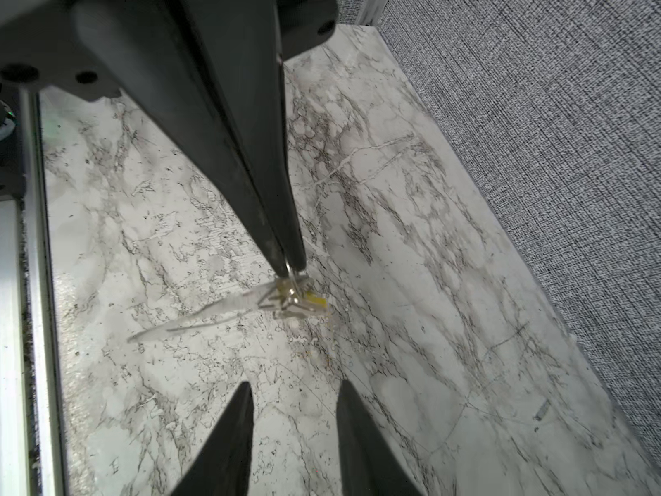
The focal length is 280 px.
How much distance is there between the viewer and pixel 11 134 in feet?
0.940

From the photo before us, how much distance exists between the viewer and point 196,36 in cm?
5.8

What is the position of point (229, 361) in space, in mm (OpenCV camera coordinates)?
(-116, 119, 306)

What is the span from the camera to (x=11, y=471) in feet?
0.684

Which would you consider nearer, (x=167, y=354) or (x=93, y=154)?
(x=167, y=354)

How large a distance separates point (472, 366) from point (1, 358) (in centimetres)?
55.2

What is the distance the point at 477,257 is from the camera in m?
0.528

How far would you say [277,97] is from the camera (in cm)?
6.8

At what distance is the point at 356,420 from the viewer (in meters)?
0.076

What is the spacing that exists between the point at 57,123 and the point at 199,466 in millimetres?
470

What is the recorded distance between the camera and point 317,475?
0.992 ft

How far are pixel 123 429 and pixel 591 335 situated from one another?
2.328 ft

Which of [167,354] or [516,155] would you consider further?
[516,155]

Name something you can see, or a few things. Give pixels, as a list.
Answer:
- yellow tag (318, 301)

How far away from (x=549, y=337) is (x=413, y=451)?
12.60 inches

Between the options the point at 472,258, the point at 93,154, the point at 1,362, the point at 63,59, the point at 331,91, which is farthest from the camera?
the point at 331,91

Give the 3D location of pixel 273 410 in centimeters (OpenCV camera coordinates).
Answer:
(-6.5, 16.7, 30.7)

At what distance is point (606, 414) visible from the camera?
1.635 feet
